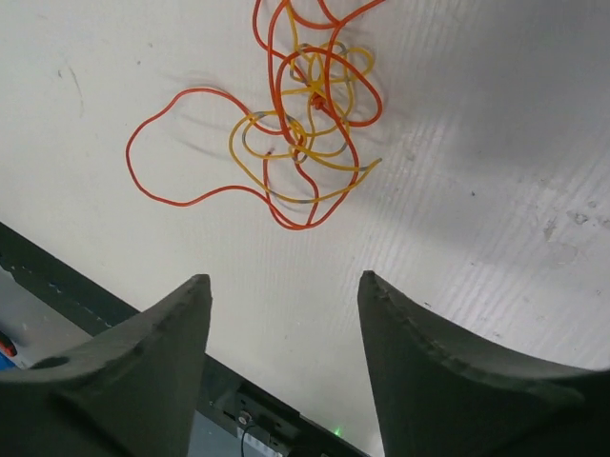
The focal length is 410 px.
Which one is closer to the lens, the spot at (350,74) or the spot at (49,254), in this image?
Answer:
The spot at (350,74)
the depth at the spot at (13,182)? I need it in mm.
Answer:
Roughly 411 millimetres
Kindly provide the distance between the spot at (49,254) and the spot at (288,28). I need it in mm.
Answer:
Roughly 419 millimetres
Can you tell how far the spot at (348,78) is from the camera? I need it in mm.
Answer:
Roughly 180 millimetres
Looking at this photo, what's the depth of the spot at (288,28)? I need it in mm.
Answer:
Roughly 182 millimetres
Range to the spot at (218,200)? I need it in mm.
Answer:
Roughly 265 millimetres
